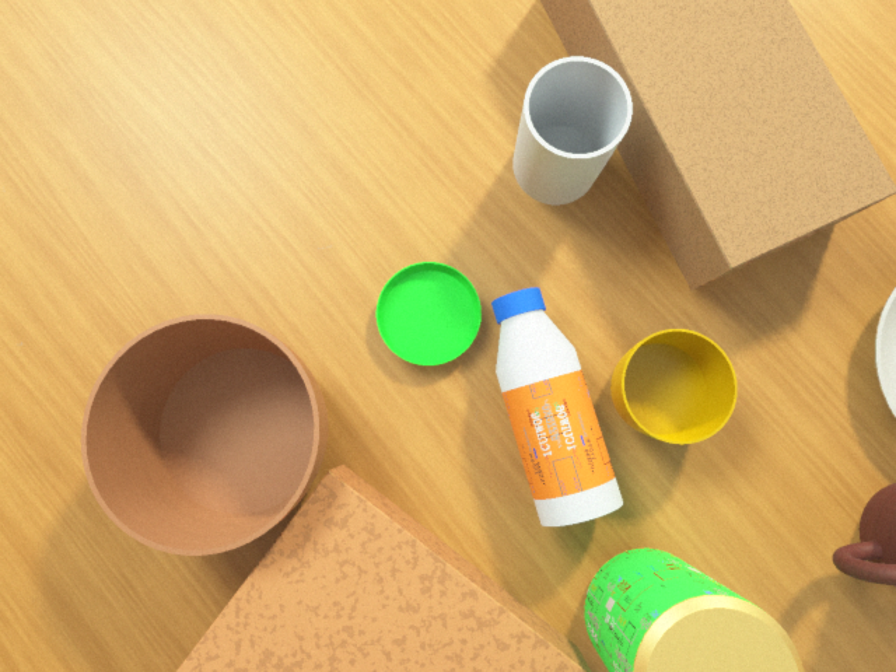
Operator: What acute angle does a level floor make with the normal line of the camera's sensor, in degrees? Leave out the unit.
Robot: 82
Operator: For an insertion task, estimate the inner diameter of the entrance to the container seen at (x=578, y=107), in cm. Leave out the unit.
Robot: 5
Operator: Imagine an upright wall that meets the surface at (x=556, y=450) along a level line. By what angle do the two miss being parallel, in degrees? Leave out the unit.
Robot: 74
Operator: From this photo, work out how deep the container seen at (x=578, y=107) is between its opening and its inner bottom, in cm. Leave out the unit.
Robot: 7
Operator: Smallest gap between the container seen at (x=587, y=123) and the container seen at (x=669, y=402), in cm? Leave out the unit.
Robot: 10
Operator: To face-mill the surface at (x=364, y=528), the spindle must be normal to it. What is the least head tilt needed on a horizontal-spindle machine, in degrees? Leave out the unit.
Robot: 90
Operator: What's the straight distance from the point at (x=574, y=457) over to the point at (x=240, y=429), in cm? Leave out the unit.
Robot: 20
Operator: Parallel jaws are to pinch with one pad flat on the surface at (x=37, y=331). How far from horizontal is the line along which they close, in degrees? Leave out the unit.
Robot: 90
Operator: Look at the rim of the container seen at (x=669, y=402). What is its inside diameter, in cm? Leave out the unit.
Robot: 6
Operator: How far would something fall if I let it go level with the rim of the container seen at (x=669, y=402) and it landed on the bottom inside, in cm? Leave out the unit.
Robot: 3
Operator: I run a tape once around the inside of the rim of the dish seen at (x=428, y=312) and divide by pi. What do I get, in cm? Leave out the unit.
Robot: 6
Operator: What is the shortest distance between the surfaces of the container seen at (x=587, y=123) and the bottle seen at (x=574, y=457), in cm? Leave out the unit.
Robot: 6
